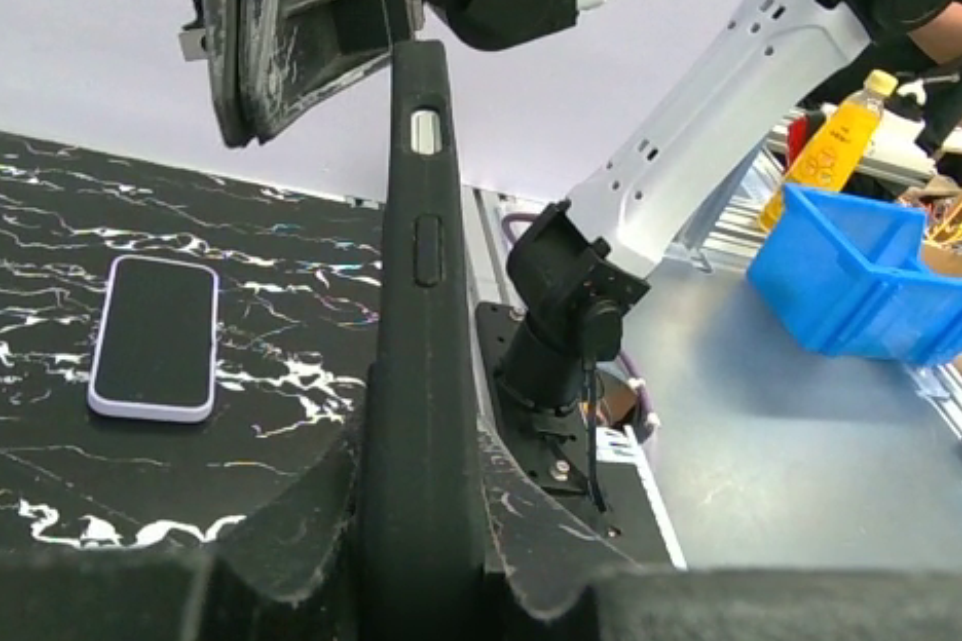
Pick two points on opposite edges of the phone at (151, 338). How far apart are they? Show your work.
Actual span ~ 7.6 cm
Endpoints: (98, 334), (216, 344)
Span in the image = sqrt((216 - 98)**2 + (344 - 334)**2) = 118 px
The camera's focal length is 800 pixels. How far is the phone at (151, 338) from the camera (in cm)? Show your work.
Depth = focal length * actual span / span in the image = 800 * 7.6 / 118 = 51.5 cm
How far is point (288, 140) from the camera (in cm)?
78.0
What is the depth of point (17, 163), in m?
0.659
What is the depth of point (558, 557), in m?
0.081
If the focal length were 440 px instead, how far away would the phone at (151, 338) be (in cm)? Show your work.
Depth = focal length * actual span / span in the image = 440 * 7.6 / 118 = 28.3 cm
